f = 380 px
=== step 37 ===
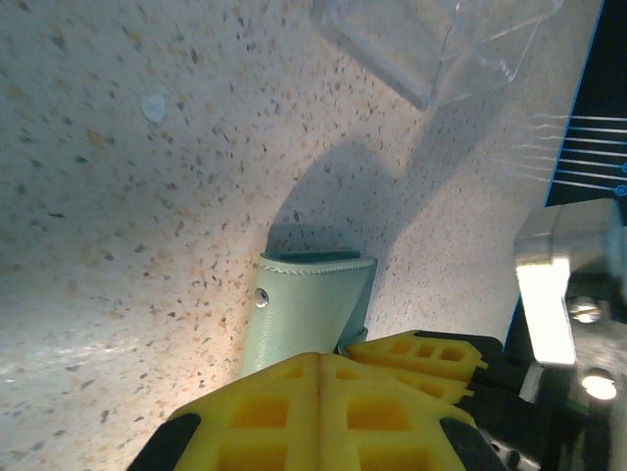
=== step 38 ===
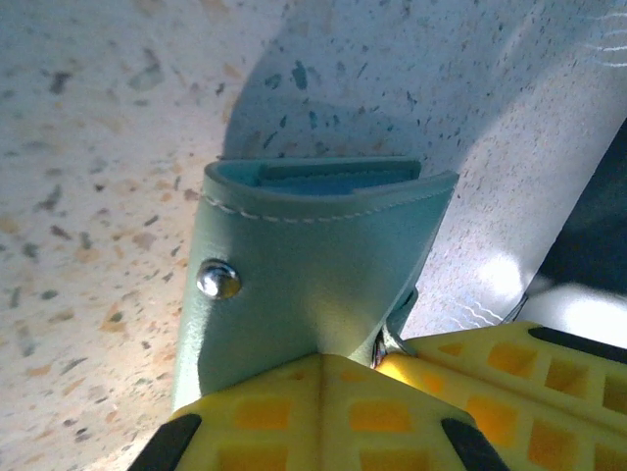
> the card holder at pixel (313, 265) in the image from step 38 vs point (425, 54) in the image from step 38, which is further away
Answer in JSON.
{"estimate": "point (425, 54) in the image from step 38"}
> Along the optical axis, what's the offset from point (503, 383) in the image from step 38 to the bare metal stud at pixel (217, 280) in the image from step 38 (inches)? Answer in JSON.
{"estimate_in": -1.2}
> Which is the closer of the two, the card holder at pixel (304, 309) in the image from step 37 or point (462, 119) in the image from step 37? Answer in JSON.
{"estimate": "card holder at pixel (304, 309) in the image from step 37"}
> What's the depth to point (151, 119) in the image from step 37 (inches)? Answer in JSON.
{"estimate_in": 4.2}
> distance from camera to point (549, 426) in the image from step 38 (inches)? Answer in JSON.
{"estimate_in": 3.1}
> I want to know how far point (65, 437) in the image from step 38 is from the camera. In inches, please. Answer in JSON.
{"estimate_in": 2.6}
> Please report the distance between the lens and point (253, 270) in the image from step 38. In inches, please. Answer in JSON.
{"estimate_in": 2.4}
